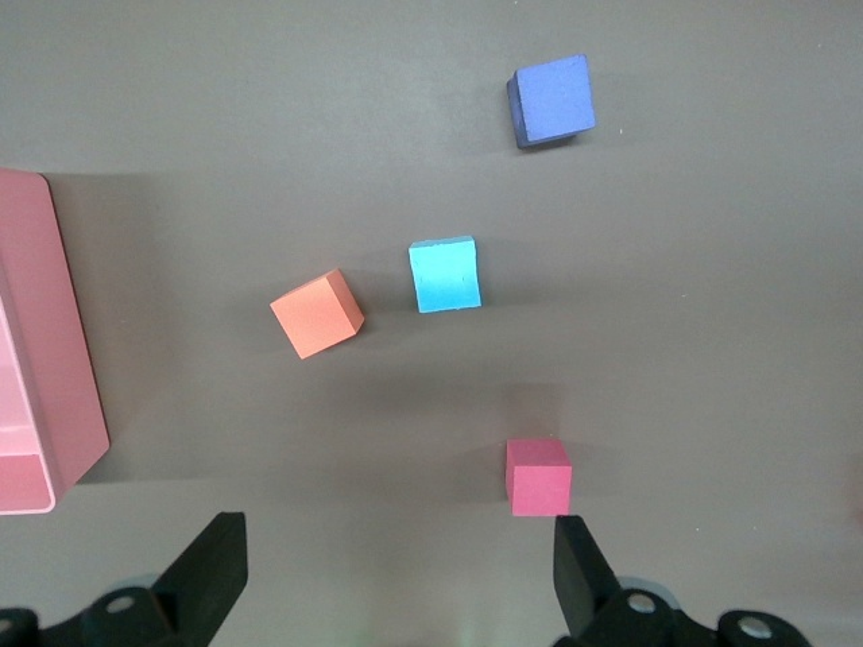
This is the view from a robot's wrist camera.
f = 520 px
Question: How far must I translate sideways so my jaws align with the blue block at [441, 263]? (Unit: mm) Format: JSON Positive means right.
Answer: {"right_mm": 15}

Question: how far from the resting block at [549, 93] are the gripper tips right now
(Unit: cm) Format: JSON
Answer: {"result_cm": 39.1}

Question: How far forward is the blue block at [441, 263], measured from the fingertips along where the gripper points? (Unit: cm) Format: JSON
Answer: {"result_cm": 31.7}

